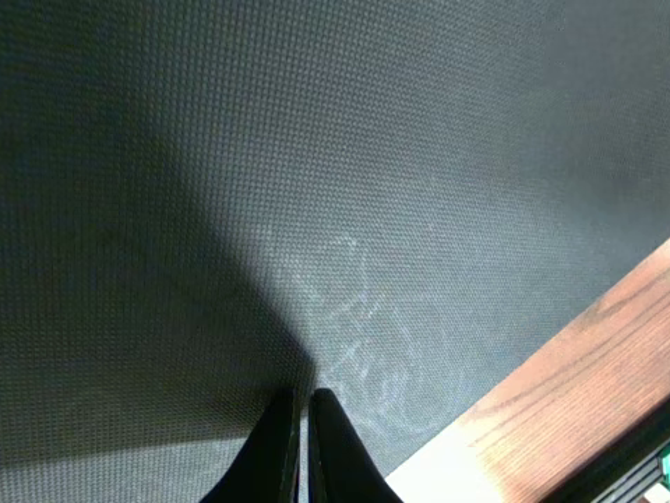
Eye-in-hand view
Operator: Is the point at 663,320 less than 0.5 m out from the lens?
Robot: Yep.
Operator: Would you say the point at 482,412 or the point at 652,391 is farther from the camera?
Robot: The point at 652,391.
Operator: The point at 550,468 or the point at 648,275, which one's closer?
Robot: The point at 648,275.
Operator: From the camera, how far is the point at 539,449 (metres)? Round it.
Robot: 0.33 m.
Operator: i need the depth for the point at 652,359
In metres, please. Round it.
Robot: 0.35 m.
